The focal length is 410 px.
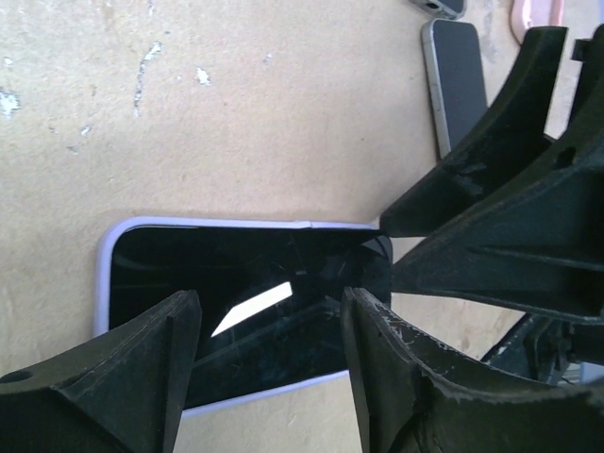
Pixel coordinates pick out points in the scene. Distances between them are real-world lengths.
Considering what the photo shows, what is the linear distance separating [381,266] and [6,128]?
183 millimetres

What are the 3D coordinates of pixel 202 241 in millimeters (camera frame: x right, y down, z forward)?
(-40, 6, 160)

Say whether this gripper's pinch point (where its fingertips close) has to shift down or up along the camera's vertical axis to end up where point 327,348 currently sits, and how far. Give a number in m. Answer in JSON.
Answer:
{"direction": "down", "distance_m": 0.033}

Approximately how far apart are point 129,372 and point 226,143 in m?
0.111

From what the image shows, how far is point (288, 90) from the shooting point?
197 mm

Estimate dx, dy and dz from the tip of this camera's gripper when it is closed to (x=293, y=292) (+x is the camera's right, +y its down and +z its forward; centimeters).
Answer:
(0.8, 0.4, 3.9)

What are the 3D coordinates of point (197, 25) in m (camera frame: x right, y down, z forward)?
(-0.043, -0.082, 0.165)

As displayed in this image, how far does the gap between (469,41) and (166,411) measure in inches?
12.21

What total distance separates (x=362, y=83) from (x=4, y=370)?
0.211m

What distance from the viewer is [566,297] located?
0.156m

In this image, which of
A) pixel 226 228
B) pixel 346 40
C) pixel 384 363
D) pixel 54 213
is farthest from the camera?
pixel 346 40

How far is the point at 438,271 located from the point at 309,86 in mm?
111

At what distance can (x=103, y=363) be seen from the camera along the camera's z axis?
78mm

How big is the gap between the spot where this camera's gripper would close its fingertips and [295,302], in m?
0.041

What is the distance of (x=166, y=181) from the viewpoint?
157 mm

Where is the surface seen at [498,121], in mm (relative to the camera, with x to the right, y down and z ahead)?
(93, -50, 193)

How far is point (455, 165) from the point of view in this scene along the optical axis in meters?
0.203

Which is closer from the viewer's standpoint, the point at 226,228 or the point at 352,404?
the point at 226,228

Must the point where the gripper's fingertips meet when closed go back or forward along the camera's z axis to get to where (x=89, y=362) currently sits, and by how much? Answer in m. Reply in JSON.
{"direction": "back", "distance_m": 0.070}

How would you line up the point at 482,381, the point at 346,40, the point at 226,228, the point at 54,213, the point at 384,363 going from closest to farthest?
1. the point at 482,381
2. the point at 384,363
3. the point at 54,213
4. the point at 226,228
5. the point at 346,40

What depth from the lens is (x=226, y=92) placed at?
17.4 centimetres

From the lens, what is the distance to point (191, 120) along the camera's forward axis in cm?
16.3

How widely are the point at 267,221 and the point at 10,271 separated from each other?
0.100 metres

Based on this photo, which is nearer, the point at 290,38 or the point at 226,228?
the point at 226,228

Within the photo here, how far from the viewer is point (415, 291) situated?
0.562 feet

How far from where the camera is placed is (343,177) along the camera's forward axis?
0.730 feet

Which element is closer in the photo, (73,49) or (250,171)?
(73,49)
